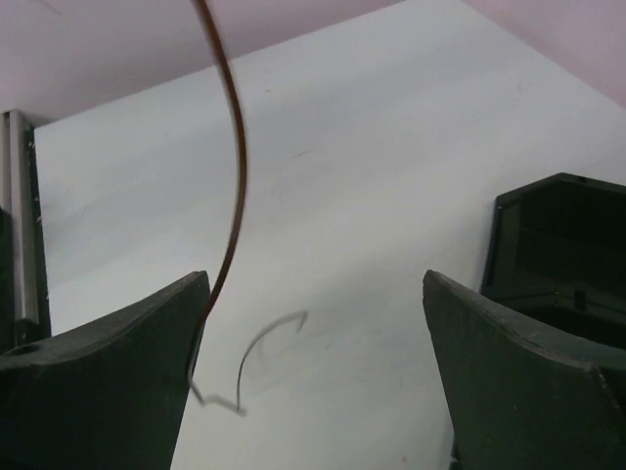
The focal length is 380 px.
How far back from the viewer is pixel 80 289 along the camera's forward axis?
1.294 feet

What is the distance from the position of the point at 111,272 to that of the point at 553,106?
0.568 m

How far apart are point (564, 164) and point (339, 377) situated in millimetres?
351

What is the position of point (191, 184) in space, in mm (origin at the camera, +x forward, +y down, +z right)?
(462, -64, -152)

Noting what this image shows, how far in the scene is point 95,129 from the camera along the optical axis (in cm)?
53.3

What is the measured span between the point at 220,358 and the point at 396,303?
0.555 ft

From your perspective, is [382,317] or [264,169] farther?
[264,169]

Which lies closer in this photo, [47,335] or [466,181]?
[47,335]

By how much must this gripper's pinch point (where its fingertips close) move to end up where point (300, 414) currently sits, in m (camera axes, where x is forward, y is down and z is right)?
(0.164, 0.129, -0.012)

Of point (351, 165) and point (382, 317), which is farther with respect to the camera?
point (351, 165)

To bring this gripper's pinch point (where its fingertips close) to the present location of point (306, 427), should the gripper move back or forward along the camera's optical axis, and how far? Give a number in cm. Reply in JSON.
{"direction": "forward", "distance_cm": 15.8}

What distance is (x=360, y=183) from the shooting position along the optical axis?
1.447ft

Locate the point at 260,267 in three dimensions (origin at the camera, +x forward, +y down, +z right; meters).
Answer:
(0.391, 0.031, -0.058)

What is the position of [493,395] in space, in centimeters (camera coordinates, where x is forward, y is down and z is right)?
(9.1, 3.8, 4.2)

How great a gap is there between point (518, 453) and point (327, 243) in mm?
324

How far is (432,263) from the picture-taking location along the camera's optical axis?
0.379 meters

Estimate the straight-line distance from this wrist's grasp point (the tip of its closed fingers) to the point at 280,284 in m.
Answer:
0.235

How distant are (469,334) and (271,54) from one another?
598 millimetres

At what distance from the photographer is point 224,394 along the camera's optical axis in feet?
1.071

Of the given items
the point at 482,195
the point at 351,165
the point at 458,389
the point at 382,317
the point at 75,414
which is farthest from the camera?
the point at 351,165

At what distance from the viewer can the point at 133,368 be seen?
90 mm

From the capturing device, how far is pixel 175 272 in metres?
0.396

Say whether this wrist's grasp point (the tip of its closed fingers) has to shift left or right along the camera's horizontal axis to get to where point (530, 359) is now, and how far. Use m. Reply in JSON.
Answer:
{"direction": "right", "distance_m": 0.043}

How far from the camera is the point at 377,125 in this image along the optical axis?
1.613 feet

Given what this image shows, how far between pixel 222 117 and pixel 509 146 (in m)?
0.371

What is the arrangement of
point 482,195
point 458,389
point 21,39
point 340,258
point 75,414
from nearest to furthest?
point 75,414 < point 458,389 < point 340,258 < point 482,195 < point 21,39

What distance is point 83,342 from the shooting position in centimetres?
8.2
